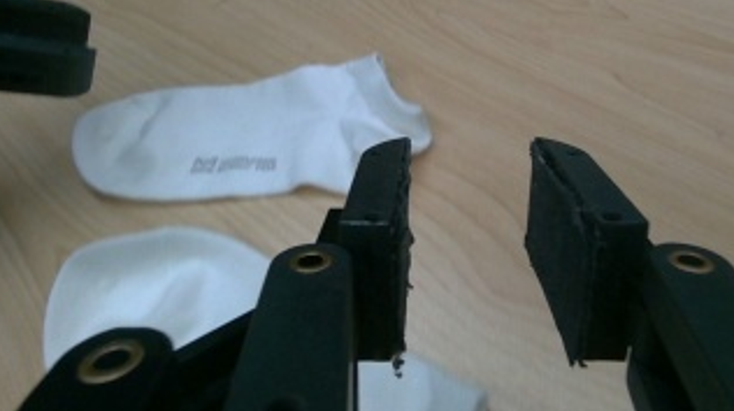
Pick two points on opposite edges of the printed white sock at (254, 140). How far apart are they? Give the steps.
Actual span: about 16.9 cm
Edges: (80, 170), (422, 112)
Span in the image = sqrt((422 - 80)^2 + (170 - 112)^2) = 347 px
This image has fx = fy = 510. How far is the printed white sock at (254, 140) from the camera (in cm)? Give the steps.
Depth = focal length * actual span / span in the image = 510 * 16.9 / 347 = 24.8 cm
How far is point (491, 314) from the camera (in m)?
0.180
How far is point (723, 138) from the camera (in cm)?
21.9
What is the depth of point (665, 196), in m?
0.203
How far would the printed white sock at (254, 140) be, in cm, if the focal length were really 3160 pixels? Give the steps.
Depth = focal length * actual span / span in the image = 3160 * 16.9 / 347 = 153.9 cm
